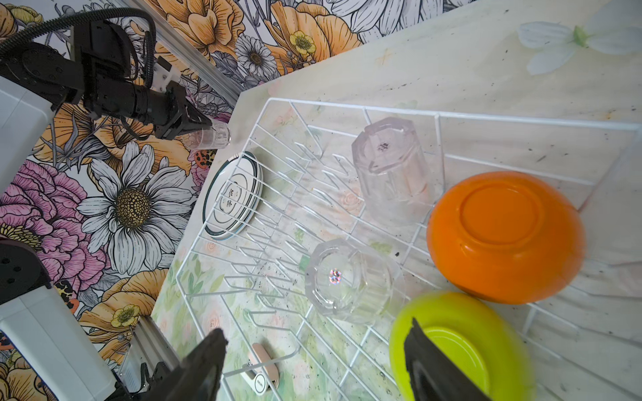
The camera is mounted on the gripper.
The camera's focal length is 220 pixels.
(1) Moving the orange bowl at <507, 241> which way, left or right, would make it less off-centre in the picture?
Solution: Left
(2) As a diptych made by cutting this image in two, which panel shows the part of the lime-green bowl at <464, 327>, left or right?
Solution: Right
(3) Measuring x from the photo's centre, increasing to the right, is the orange bowl at <507, 241>'s horizontal error positive or negative?
Solution: Positive
(4) Which of the image's two halves, right or left, should you print if you want the part of the lime-green bowl at <464, 327> in the print?
Solution: Right
